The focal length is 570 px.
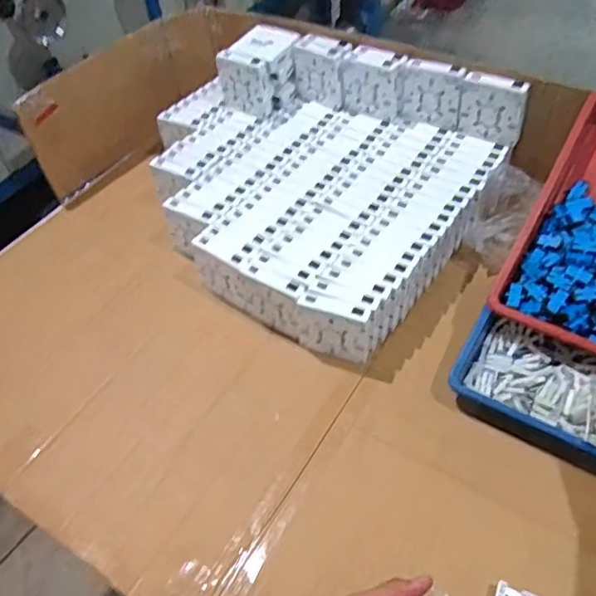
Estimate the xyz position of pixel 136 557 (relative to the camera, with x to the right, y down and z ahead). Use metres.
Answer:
(-0.160, 0.258, 0.563)

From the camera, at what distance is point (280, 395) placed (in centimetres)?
69.0

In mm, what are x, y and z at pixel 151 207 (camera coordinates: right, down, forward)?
(-234, -145, 905)

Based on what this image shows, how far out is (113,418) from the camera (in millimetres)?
679

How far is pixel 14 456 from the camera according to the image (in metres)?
0.65

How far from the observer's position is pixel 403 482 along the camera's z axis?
58.9 centimetres

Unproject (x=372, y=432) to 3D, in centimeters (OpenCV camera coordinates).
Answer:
(8.3, 15.0, 63.4)

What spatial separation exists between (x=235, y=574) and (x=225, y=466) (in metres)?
0.11

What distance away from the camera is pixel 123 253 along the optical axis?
847 millimetres

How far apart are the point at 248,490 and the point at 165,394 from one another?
6.83 inches

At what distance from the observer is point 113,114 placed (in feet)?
3.24

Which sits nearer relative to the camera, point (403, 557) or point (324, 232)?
point (403, 557)

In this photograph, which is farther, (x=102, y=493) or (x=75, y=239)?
(x=75, y=239)

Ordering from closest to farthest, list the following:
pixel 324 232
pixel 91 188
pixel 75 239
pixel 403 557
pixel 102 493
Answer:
pixel 403 557, pixel 102 493, pixel 324 232, pixel 75 239, pixel 91 188

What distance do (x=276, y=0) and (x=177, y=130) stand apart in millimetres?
1749

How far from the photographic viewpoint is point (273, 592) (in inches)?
21.29

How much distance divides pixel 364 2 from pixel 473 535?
2.22 m

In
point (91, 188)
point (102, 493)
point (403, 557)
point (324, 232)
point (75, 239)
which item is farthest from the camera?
point (91, 188)

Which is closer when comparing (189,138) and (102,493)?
(102,493)

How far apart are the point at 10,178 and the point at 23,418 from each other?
99.8 cm

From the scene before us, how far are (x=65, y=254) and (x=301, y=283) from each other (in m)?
0.40

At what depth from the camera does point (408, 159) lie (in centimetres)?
81.9

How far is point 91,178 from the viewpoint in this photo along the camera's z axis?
3.301ft
